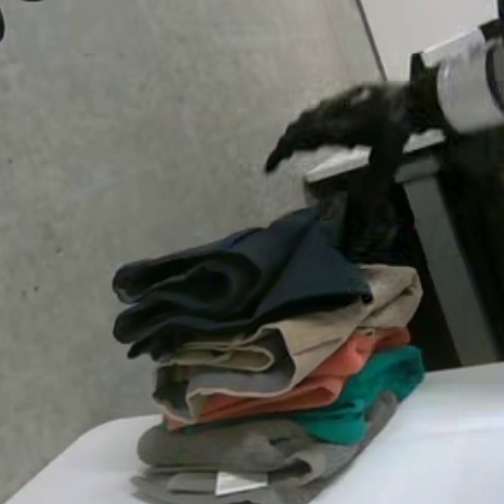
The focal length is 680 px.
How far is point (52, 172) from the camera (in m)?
1.010
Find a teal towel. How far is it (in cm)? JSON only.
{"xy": [396, 370], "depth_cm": 65.4}
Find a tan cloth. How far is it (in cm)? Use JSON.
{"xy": [303, 341], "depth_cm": 54.9}
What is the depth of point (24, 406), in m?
0.855
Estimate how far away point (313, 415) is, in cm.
58.4
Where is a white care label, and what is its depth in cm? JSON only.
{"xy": [227, 484], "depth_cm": 58.0}
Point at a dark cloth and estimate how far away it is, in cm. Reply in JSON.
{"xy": [234, 284], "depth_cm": 56.8}
